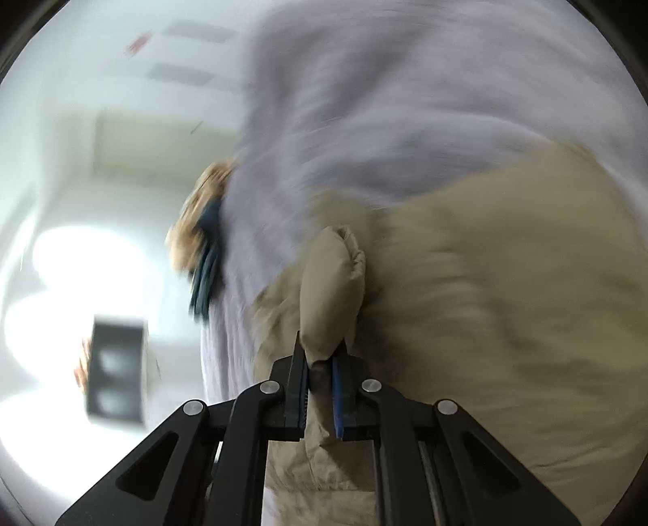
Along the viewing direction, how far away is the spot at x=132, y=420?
About 950 mm.

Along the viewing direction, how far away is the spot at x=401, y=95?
About 240 mm.

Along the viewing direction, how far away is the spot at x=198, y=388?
About 1387 mm.

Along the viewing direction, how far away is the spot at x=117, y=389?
About 1005 mm.

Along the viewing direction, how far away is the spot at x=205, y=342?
About 885 mm.

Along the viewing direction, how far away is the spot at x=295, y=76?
About 377 mm.

